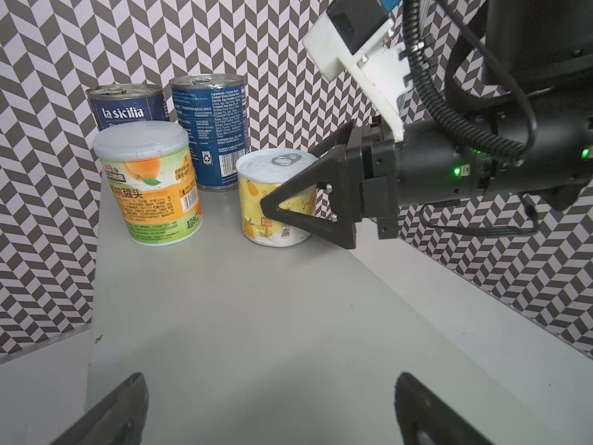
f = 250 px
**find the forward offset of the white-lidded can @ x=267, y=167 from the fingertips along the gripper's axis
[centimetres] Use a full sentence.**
The gripper's remaining advance to be level with the white-lidded can @ x=267, y=167 is 16.3 cm.

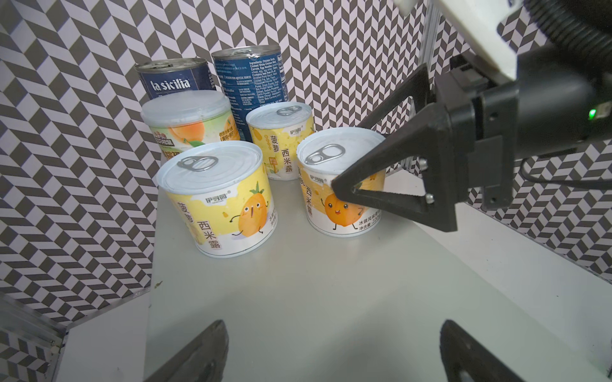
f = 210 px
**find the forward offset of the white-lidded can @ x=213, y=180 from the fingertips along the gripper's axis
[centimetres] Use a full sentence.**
The gripper's remaining advance to be level with the white-lidded can @ x=213, y=180 is 8.2 cm.

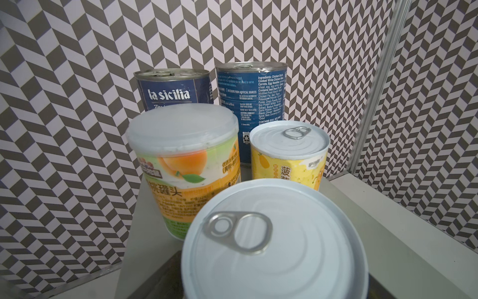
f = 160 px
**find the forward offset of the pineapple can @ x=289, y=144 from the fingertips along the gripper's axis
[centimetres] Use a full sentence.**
The gripper's remaining advance to be level with the pineapple can @ x=289, y=144 is 7.9 cm.

